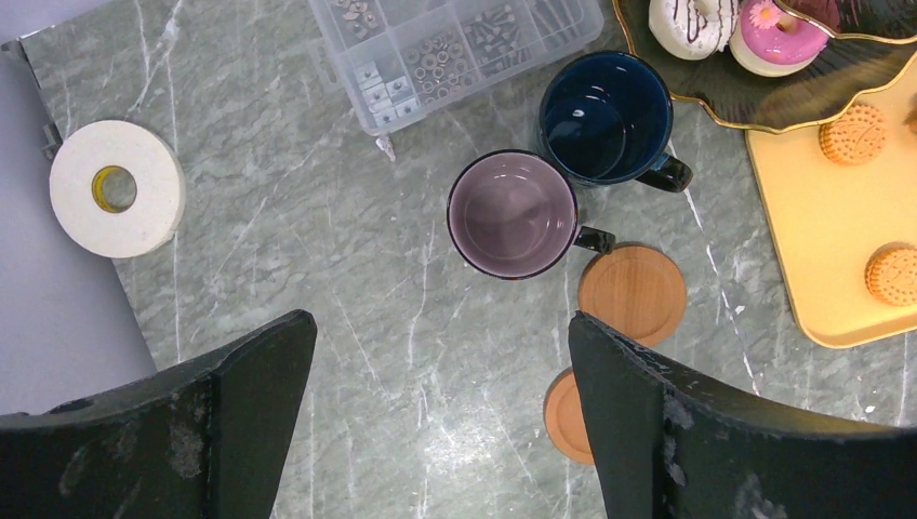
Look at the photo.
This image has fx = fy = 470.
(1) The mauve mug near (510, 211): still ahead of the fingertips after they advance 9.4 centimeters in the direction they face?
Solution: Yes
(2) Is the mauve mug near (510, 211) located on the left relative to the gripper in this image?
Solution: No
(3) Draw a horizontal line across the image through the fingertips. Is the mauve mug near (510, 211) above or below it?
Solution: Above
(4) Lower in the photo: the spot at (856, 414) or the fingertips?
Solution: The spot at (856, 414)
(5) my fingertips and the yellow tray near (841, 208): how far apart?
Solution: approx 41.0 centimeters
